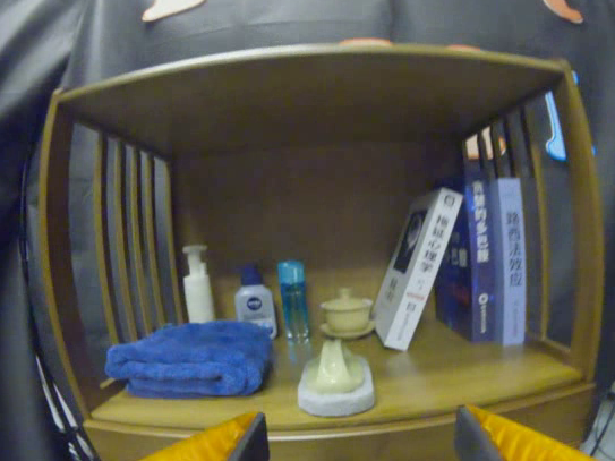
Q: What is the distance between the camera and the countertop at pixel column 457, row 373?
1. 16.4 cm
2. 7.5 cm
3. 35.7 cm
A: 3
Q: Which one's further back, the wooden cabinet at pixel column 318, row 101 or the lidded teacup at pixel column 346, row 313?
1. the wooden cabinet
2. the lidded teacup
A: 2
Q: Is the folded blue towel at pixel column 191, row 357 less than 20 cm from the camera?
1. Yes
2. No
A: 2
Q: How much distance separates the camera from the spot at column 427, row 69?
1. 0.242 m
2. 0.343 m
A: 2
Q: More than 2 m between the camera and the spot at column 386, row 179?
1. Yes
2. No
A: 2
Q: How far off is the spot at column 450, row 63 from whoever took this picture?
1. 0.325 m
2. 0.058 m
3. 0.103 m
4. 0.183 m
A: 1
